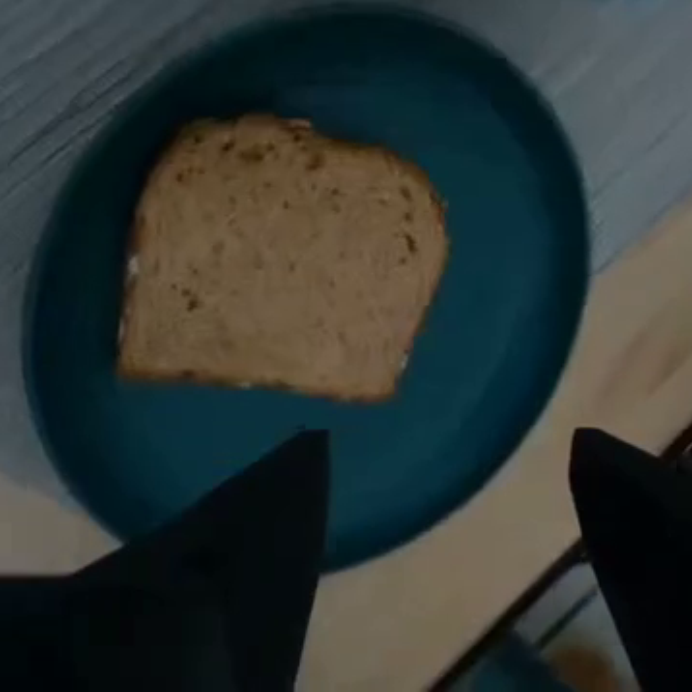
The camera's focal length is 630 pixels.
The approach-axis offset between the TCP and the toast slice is 110 mm.
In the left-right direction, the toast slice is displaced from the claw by 48 mm left.
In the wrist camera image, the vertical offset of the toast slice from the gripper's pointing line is 15 mm up.
